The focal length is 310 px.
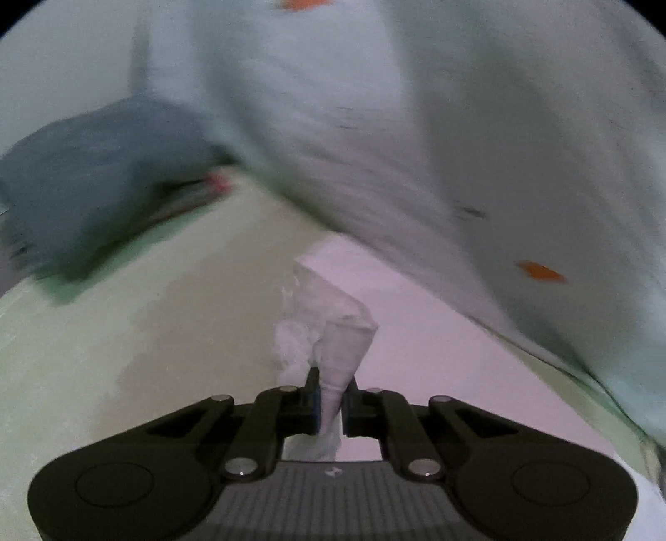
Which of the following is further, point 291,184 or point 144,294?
point 291,184

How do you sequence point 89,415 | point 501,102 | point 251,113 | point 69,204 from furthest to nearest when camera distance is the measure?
point 251,113, point 501,102, point 69,204, point 89,415

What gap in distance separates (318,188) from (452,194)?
0.596 ft

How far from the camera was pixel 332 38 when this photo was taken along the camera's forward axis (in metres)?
0.294

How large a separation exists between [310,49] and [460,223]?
0.308 metres

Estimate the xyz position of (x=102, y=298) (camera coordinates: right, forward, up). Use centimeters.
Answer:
(-21.7, 23.9, -0.6)

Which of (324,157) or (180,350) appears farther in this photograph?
(324,157)

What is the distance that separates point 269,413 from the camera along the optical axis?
0.082 m

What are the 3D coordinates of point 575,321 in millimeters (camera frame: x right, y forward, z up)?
(391, 382, -46)

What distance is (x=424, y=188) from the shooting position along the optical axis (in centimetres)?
38.4

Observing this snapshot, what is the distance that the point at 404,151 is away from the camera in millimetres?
365

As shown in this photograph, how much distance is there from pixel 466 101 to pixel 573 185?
6.97 inches

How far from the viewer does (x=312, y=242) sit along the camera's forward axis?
16.03 inches

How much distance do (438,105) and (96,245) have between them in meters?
0.433

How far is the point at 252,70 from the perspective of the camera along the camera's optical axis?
335mm

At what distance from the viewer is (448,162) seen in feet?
1.187

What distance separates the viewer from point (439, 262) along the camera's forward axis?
42.2cm

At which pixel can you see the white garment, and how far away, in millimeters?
[416,333], 331 millimeters
